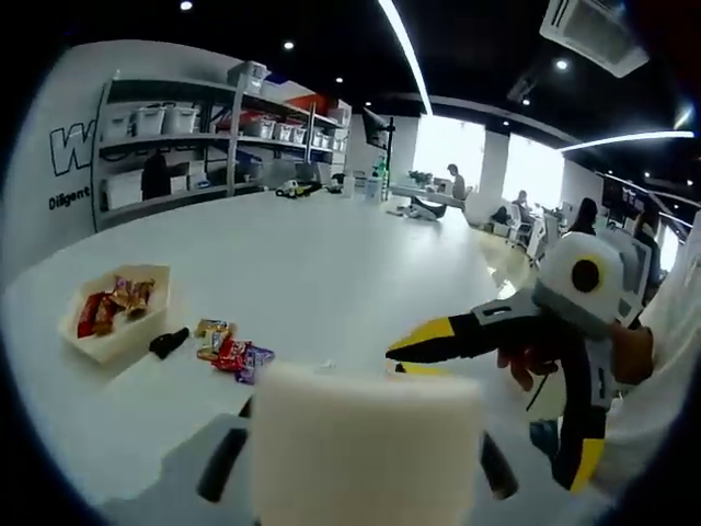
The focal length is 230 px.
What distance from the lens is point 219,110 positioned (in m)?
2.033

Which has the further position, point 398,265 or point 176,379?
point 398,265

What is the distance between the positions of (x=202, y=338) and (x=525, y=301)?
300mm

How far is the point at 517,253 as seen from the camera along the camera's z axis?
11.635 feet

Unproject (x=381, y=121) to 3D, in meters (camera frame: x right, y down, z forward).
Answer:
(0.243, -1.323, 1.846)

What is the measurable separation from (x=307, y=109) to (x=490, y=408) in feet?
15.503

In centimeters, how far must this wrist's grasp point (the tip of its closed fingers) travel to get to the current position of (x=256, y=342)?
13.4

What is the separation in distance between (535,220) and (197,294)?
186.96 inches

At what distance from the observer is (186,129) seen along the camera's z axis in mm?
1368

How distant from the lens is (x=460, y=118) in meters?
4.248

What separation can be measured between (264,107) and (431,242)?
123.94 inches

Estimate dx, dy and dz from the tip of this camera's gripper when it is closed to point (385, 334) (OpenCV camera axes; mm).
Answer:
(35, 29, 124)

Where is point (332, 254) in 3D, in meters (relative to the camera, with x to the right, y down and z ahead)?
(-0.046, -0.017, 0.455)

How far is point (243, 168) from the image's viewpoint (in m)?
2.433

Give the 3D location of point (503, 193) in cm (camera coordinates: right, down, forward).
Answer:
(348.2, -165.3, 445.6)

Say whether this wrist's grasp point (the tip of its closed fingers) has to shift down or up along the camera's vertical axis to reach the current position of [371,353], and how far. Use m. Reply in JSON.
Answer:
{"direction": "down", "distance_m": 0.040}

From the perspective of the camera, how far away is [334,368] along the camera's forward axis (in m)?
0.195

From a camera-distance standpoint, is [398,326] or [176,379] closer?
[176,379]

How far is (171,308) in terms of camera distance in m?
0.225

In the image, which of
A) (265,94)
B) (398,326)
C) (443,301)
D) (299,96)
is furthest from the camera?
(299,96)

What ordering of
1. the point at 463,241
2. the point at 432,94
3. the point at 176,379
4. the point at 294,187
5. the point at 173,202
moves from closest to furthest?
the point at 176,379 < the point at 463,241 < the point at 294,187 < the point at 173,202 < the point at 432,94

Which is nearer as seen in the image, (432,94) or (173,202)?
(173,202)

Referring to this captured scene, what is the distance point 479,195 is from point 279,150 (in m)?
4.381

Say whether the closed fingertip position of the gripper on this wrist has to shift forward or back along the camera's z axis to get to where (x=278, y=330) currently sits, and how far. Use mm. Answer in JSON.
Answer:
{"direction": "forward", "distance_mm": 110}

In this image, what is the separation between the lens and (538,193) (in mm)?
4050

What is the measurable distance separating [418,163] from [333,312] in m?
5.591

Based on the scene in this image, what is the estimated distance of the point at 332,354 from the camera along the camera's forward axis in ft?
0.700
